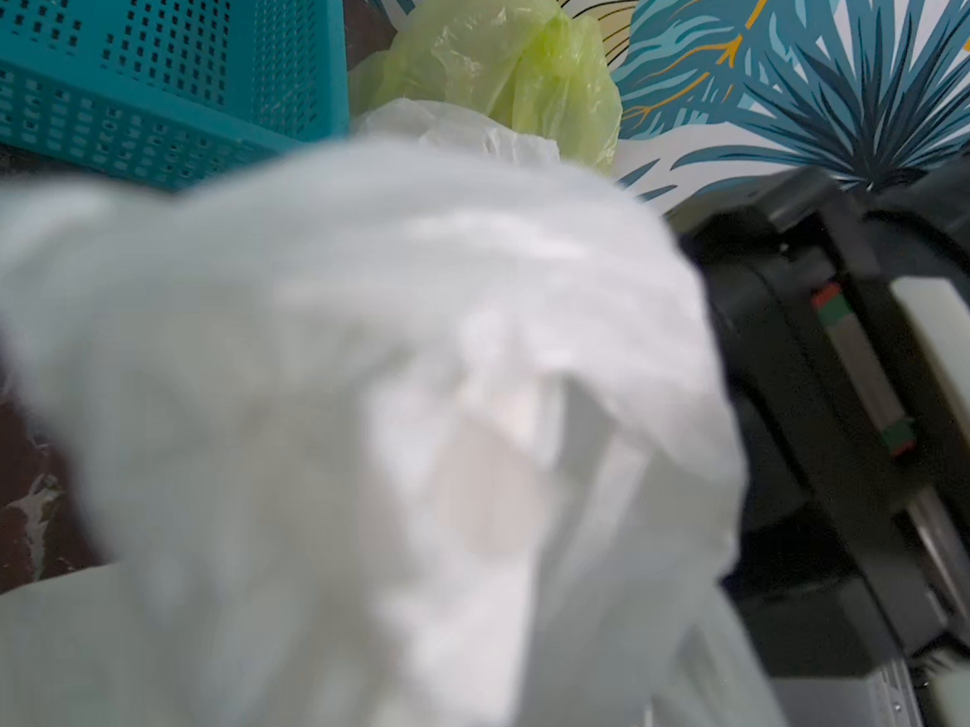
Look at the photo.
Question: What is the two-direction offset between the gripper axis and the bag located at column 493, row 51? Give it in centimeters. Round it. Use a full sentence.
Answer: The in-plane displacement from the gripper axis to the bag located at column 493, row 51 amounts to 2 centimeters left and 5 centimeters up.

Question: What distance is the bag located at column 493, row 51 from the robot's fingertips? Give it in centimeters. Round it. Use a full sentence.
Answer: The gap from the gripper tips to the bag located at column 493, row 51 is around 44 centimeters.

